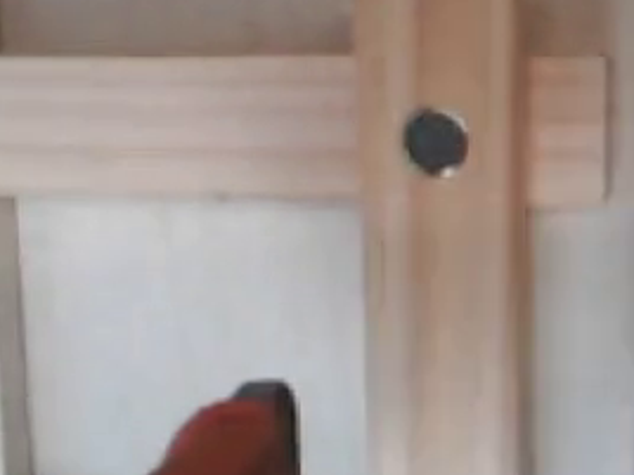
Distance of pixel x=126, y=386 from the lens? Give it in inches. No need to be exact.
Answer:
7 inches
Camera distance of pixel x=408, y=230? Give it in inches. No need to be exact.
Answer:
5 inches
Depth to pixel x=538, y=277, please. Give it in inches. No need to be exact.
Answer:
6 inches
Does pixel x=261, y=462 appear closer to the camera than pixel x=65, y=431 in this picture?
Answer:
Yes
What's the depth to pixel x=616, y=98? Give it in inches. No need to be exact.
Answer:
5 inches
